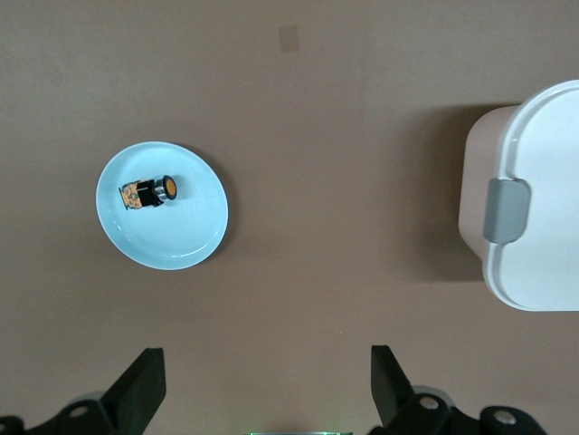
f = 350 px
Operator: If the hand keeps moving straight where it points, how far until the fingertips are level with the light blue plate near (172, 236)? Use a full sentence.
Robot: The light blue plate near (172, 236) lies ahead of the gripper tips, along the gripper axis, by 14.1in.
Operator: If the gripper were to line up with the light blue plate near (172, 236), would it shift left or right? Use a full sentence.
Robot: Relative to the gripper, the light blue plate near (172, 236) is on the left.
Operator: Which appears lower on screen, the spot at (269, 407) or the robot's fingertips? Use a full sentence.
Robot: The spot at (269, 407) is lower in the picture.
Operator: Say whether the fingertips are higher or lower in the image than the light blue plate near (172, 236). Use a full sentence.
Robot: The fingertips are lower in the image.
